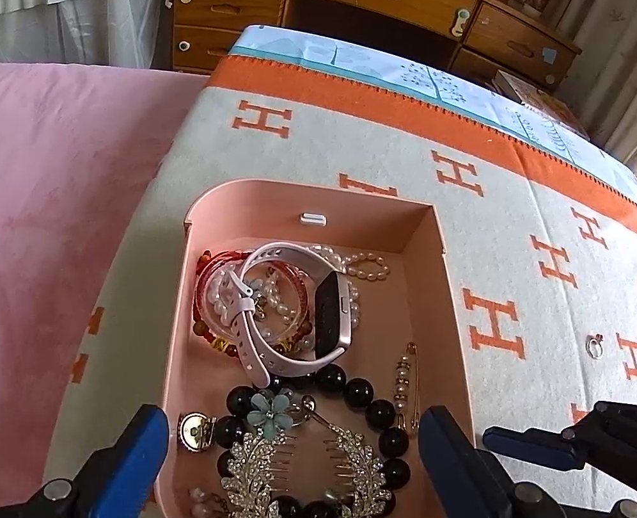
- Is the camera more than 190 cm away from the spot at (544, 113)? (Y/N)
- N
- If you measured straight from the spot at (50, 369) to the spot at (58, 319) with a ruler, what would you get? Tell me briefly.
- I get 4.9 cm.
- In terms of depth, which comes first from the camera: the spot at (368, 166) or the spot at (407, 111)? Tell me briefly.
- It's the spot at (368, 166).
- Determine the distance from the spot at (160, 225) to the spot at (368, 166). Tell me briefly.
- ~16.3 cm
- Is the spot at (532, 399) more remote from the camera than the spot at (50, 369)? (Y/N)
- N
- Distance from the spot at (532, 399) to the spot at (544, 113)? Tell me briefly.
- Around 82.1 cm.
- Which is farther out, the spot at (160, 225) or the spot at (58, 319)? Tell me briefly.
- The spot at (58, 319) is further.
